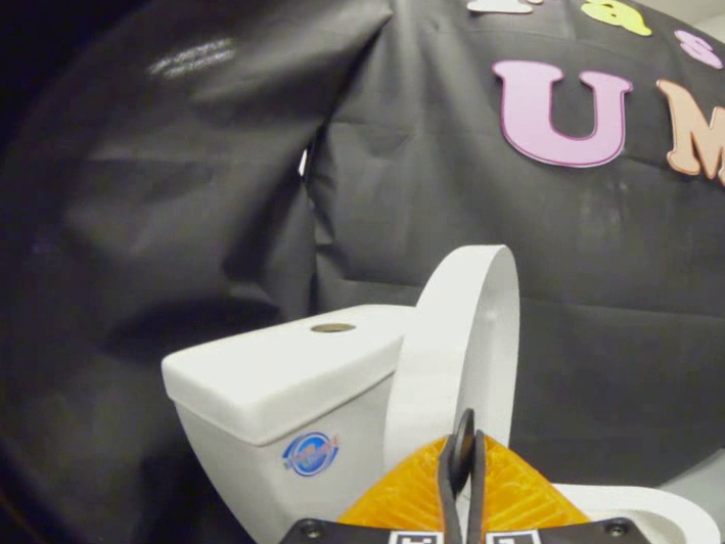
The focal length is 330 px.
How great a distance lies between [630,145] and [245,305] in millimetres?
800

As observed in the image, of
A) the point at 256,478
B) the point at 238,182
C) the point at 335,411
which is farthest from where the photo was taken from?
the point at 238,182

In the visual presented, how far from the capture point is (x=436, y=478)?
0.089 metres

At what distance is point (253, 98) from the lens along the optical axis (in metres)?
0.426

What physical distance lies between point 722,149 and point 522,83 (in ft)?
1.788

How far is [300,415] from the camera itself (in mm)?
186

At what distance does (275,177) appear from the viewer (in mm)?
518

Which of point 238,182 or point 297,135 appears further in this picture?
point 297,135

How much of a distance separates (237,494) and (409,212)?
1.924ft

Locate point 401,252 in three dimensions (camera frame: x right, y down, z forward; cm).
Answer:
(7.3, -4.4, 64.5)

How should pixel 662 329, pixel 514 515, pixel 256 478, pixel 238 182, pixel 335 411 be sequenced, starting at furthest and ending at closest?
1. pixel 662 329
2. pixel 238 182
3. pixel 335 411
4. pixel 256 478
5. pixel 514 515

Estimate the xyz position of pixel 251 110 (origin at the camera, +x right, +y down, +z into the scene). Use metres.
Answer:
(-0.190, -0.275, 0.432)

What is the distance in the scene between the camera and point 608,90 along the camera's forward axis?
1.616 ft

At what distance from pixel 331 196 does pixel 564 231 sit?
1.517 feet

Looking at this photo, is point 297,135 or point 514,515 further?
point 297,135

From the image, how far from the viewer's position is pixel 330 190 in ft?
2.137

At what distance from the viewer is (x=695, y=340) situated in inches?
18.30

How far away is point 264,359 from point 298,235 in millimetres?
402

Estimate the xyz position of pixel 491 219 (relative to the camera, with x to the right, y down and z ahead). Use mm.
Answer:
(240, -121, 603)

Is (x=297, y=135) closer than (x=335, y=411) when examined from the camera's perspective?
No

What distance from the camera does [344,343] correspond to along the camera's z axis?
262mm

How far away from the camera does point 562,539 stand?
0.042 metres

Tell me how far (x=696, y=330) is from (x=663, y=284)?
176mm
